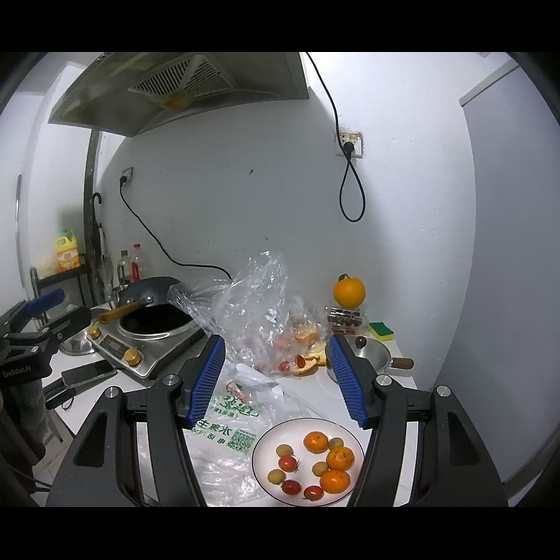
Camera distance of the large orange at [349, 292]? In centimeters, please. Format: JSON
{"value_cm": 58.4}
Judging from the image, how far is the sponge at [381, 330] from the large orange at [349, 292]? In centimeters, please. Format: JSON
{"value_cm": 22.0}
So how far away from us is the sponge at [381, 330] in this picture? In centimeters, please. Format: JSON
{"value_cm": 66.3}
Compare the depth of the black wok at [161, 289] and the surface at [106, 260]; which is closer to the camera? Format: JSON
{"value": "black wok at [161, 289]"}
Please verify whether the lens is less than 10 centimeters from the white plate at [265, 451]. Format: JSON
{"value": false}
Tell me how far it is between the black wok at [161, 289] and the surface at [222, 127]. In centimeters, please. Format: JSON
{"value_cm": 63.4}
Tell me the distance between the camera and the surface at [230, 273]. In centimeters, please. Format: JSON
{"value_cm": 79.1}
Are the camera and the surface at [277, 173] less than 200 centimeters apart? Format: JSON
{"value": true}
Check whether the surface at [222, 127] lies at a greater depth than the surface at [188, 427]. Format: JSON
{"value": true}
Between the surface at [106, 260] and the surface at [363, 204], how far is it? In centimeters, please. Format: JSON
{"value_cm": 126.2}
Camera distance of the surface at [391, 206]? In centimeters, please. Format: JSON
{"value_cm": 60.5}
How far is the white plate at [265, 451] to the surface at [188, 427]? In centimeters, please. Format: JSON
{"value_cm": 30.6}
